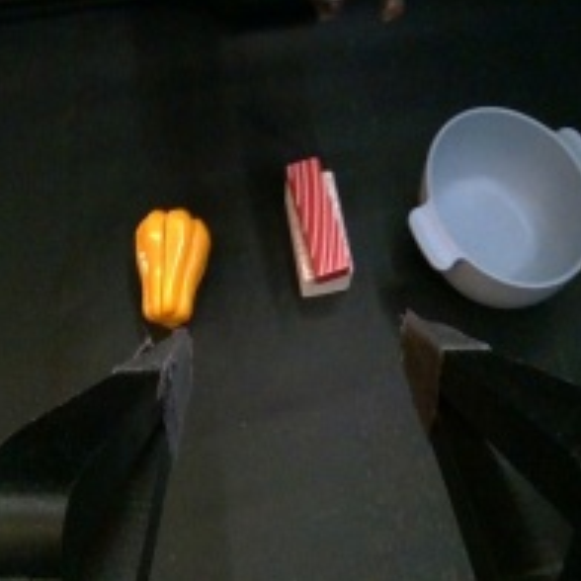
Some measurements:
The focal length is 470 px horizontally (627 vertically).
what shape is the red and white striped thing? it's a long rectangular block shape.
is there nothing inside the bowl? yes, the bowl is empty.
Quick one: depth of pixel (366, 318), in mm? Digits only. 337
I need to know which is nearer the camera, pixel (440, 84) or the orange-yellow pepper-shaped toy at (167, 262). orange-yellow pepper-shaped toy at (167, 262)
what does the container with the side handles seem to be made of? smooth plastic
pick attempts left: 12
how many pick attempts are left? 12 attempts
